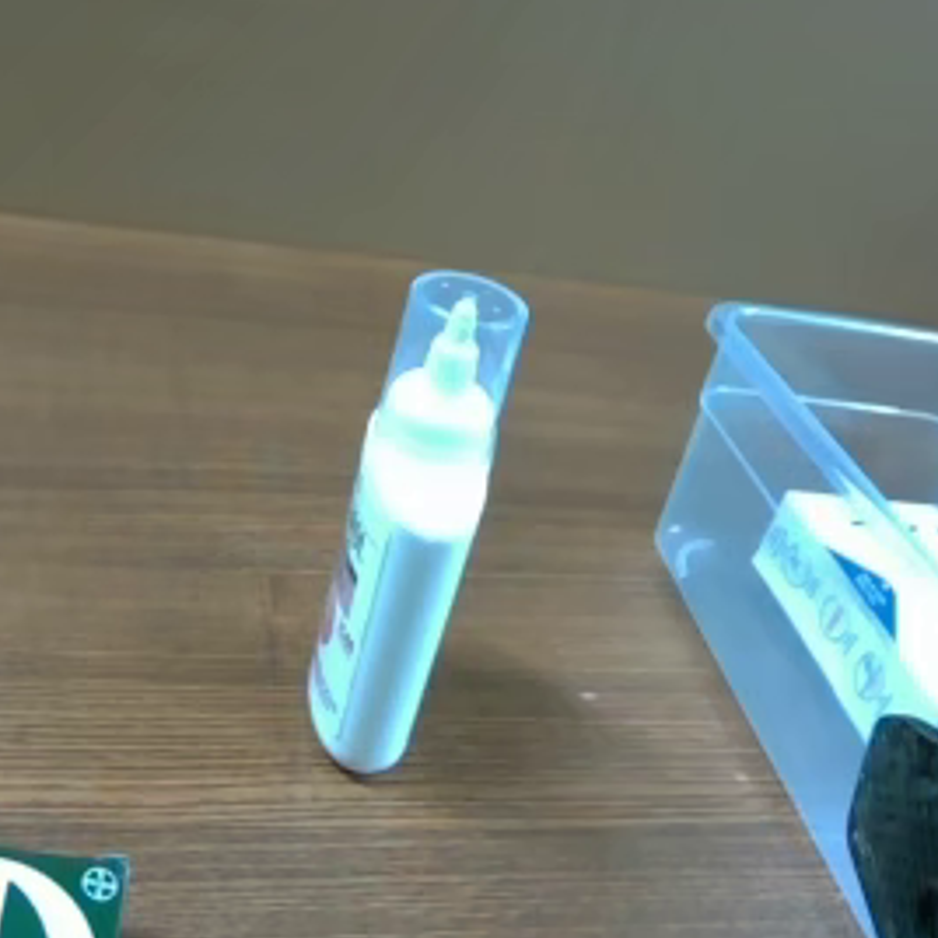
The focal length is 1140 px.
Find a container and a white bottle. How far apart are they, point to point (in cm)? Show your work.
Container: pixel (915, 467), depth ≈ 42.2 cm
White bottle: pixel (432, 432), depth ≈ 27.5 cm
Gap across the image ≈ 19.7 cm
Depth gap = 42.2 − 27.5 = 14.7 cm
Distance = √(gap across the image² + depth gap²) = √(19.7² + 14.7²) = 24.6 cm
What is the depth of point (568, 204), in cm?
63.5
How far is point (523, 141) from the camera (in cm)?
61.0
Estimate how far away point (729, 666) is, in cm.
37.5
